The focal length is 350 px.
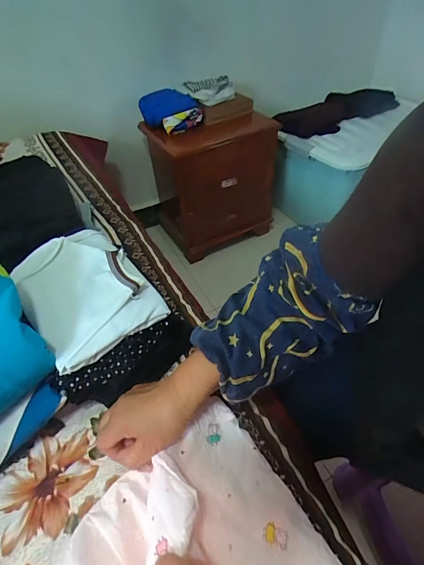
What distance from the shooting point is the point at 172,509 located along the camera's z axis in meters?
0.298

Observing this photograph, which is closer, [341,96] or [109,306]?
[109,306]

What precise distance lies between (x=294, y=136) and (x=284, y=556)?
123.8 cm

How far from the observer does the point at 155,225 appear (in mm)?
1468

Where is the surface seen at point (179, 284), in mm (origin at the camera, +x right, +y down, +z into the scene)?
(-56, 3, 597)

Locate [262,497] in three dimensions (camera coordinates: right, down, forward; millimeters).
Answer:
(52, 219, 351)

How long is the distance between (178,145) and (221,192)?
0.734 feet

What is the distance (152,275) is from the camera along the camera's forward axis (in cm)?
60.0

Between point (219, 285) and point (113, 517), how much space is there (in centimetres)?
97.5

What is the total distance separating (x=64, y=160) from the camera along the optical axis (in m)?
0.904

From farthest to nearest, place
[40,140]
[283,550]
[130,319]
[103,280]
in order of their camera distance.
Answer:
[40,140] > [103,280] > [130,319] > [283,550]

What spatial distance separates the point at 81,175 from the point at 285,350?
69.9 centimetres

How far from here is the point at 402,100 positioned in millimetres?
1400

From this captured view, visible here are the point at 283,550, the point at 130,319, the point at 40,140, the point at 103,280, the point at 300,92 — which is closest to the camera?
the point at 283,550

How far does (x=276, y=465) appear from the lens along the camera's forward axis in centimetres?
38.6

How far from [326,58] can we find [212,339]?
141.7 cm

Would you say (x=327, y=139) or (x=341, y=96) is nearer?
(x=327, y=139)

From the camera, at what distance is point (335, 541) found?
0.341m

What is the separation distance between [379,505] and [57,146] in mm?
1115

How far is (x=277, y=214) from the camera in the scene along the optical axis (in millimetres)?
1412

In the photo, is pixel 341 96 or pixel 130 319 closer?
pixel 130 319

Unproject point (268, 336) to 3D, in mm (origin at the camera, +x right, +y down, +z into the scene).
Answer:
(58, 56, 359)

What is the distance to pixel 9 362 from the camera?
1.173 feet
